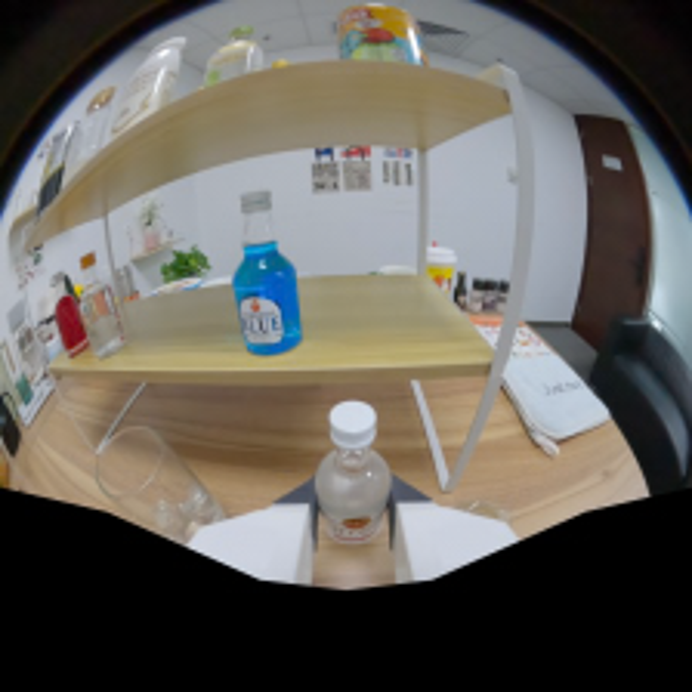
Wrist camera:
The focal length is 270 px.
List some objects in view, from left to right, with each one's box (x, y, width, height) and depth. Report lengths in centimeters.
1. green potted plant: [139, 198, 25, 52]; 100.7 cm
2. green potted plant: [161, 247, 49, 37]; 120.9 cm
3. blue liquid bottle: [232, 192, 71, 163]; 14.4 cm
4. yellow and white cup: [426, 247, 31, 50]; 53.9 cm
5. white zippered pouch: [504, 355, 108, 102]; 29.2 cm

